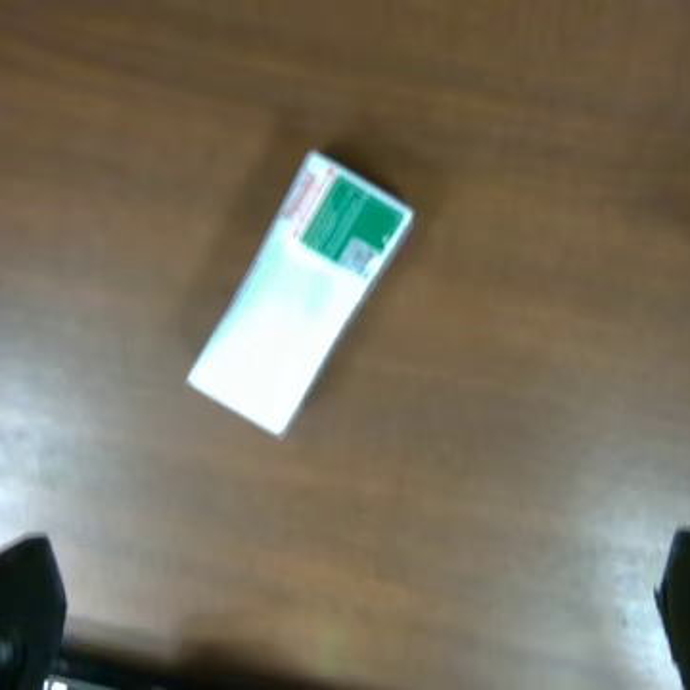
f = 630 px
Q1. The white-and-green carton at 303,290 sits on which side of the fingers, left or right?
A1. Left

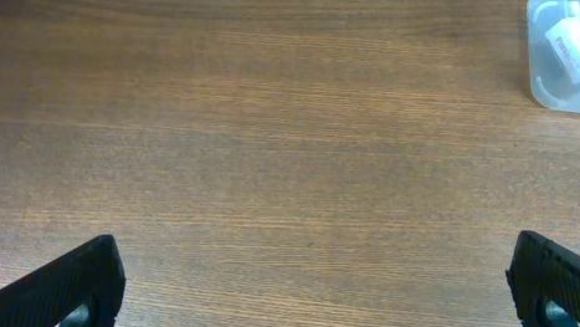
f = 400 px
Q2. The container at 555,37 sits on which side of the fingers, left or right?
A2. Right

